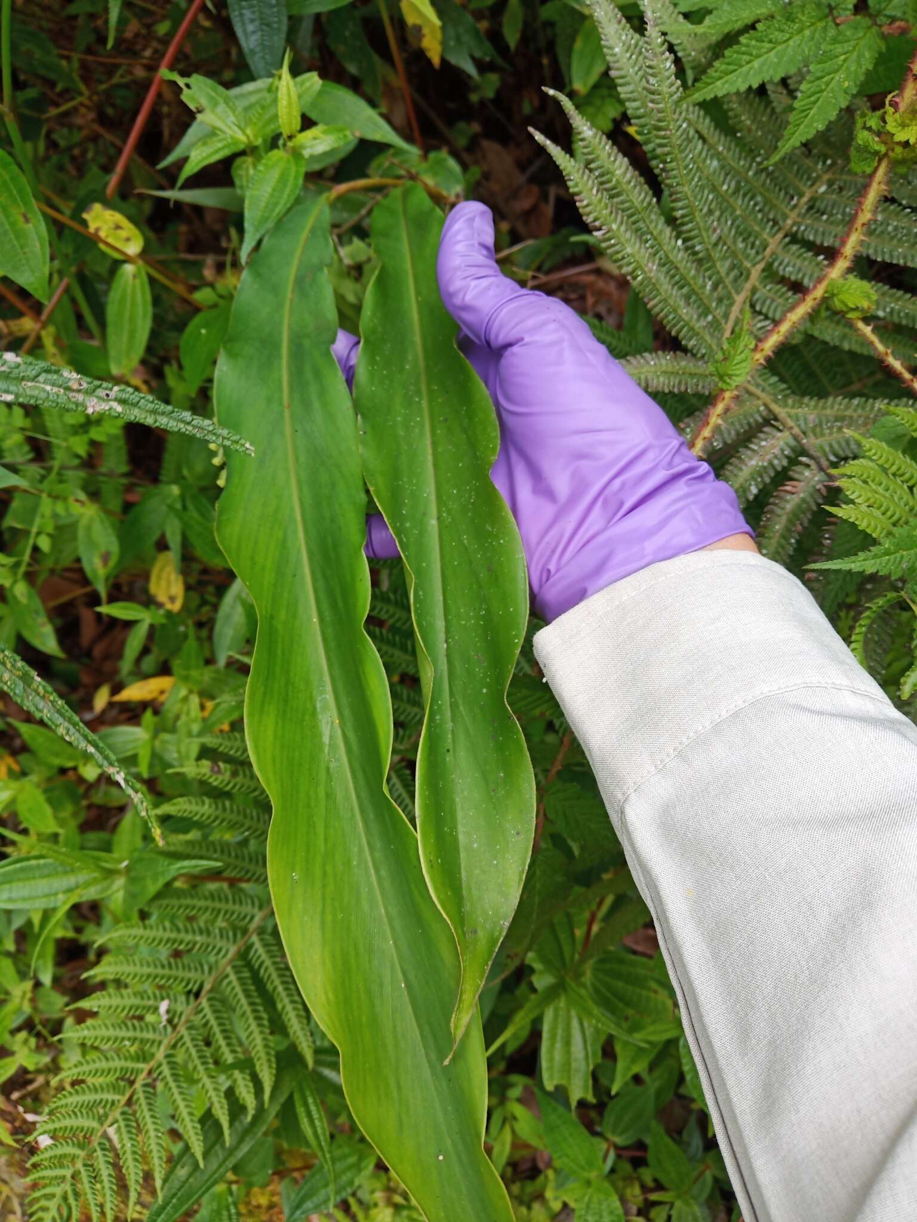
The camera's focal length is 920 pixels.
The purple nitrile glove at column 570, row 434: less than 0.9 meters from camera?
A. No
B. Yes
B. Yes
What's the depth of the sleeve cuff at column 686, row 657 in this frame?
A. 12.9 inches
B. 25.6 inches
A. 12.9 inches
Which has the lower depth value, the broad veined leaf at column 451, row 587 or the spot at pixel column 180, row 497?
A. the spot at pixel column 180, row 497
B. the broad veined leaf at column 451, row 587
B. the broad veined leaf at column 451, row 587
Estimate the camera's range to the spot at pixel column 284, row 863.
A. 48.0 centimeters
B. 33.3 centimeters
B. 33.3 centimeters
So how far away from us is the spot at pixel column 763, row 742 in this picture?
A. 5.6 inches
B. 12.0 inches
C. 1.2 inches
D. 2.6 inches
B. 12.0 inches
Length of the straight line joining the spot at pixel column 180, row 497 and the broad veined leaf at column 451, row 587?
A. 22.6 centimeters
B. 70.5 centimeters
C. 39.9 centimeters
A. 22.6 centimeters
